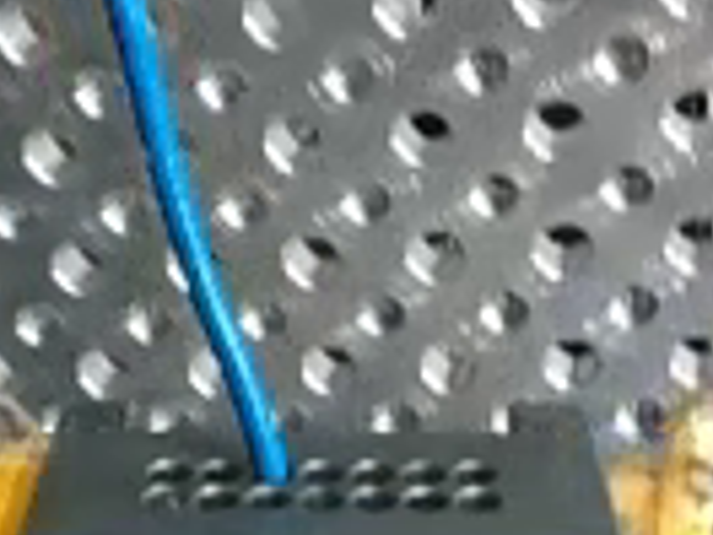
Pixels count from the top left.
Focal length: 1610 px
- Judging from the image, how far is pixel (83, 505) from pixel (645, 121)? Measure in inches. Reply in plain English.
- Measured in 3D, the distance from pixel (83, 505) to pixel (645, 121) is 6 inches.
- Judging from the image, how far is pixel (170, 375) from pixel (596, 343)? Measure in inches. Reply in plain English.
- Measured in 3D, the distance from pixel (170, 375) to pixel (596, 343) is 3 inches.
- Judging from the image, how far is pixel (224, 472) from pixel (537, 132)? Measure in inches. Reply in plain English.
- Measured in 3D, the distance from pixel (224, 472) to pixel (537, 132) is 5 inches.
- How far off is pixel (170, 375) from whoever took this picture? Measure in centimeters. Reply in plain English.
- Pixel (170, 375) is at a depth of 28 centimeters.
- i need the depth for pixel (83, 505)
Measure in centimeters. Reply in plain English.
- Relative to the camera, pixel (83, 505) sits at a depth of 12 centimeters.
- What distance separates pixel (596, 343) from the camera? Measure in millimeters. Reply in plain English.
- Along the camera's viewing axis, pixel (596, 343) is 258 millimeters out.
